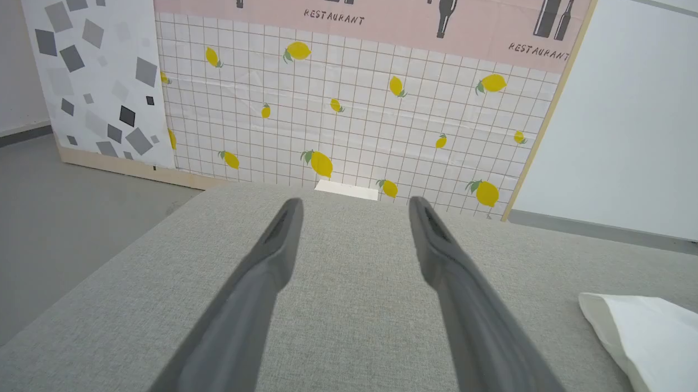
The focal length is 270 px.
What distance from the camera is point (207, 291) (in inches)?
10.33

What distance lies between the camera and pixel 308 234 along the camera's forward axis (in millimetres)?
360

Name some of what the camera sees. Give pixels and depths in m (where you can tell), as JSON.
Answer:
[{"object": "small white box", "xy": [345, 190]}, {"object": "lemon-patterned panel", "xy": [349, 118], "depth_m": 0.893}, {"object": "white wall panel", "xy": [632, 124], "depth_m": 0.933}]

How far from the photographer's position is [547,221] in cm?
115.2

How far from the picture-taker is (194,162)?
104.9 centimetres

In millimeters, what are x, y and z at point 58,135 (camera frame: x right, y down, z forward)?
(-1217, -253, 1069)

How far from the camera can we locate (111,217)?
0.908 meters

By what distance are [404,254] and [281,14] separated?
2.594 ft

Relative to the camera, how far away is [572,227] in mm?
1148

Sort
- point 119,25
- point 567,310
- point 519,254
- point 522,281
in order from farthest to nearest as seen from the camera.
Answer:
point 119,25 > point 519,254 > point 522,281 > point 567,310

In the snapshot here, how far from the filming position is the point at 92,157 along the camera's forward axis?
1.105 meters

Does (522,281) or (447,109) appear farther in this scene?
(447,109)

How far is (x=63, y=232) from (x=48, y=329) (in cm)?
89.7

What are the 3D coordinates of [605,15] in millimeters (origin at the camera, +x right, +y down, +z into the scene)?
(810, -568, 795)

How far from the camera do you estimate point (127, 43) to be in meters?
0.857

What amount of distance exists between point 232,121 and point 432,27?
2.322 ft

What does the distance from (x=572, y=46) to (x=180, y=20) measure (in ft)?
3.812

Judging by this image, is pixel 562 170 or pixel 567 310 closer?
pixel 567 310
